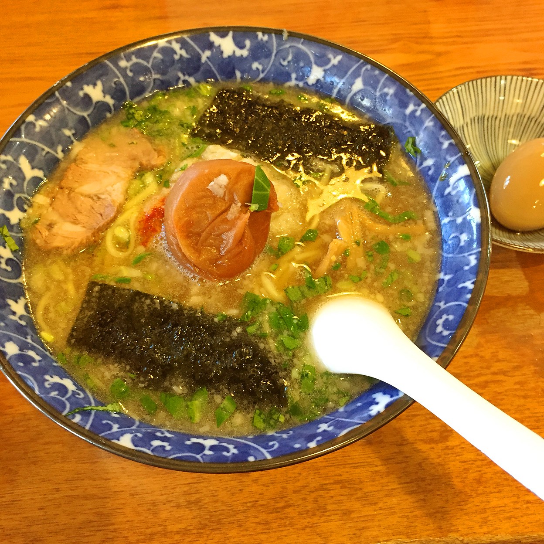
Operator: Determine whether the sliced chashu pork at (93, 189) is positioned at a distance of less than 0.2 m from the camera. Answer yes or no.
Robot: No.
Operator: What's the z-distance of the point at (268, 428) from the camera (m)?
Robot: 0.24
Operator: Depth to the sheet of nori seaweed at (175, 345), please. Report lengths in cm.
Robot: 25
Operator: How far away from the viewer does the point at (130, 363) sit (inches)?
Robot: 10
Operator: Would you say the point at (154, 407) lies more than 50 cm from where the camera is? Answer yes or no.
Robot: No.
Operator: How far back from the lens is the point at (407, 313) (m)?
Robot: 0.26
